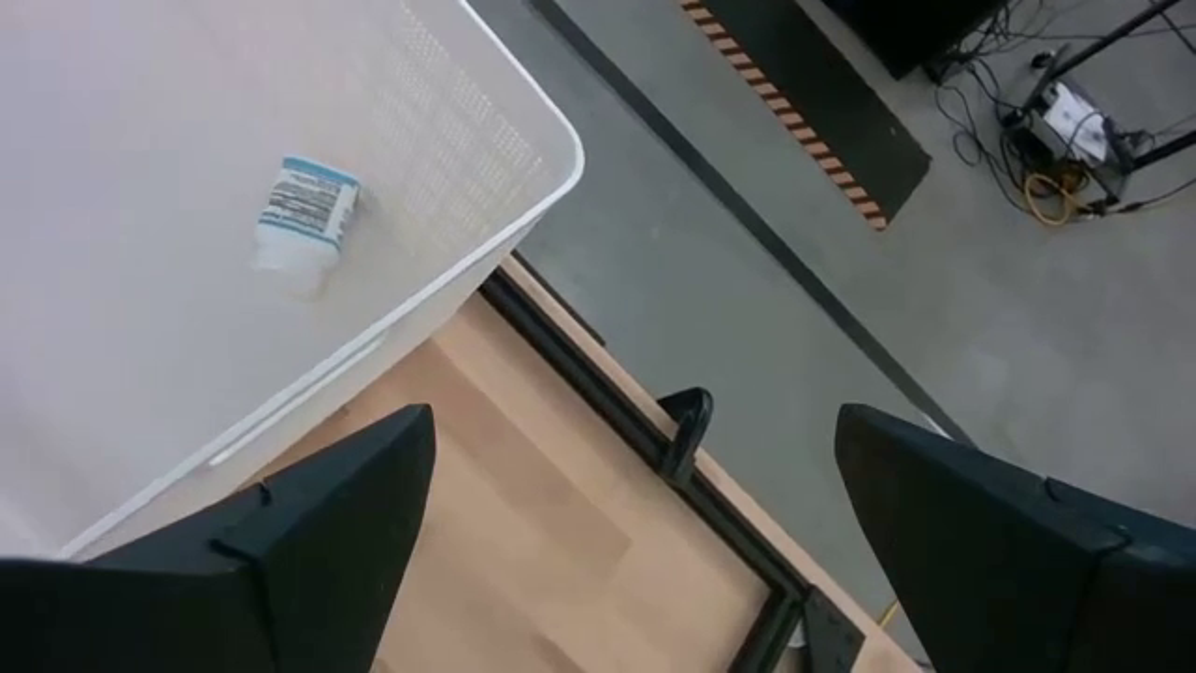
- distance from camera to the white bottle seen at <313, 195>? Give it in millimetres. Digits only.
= 373
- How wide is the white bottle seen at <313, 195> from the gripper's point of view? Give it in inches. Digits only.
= 1.8
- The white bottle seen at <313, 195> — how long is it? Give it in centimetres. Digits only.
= 8.1
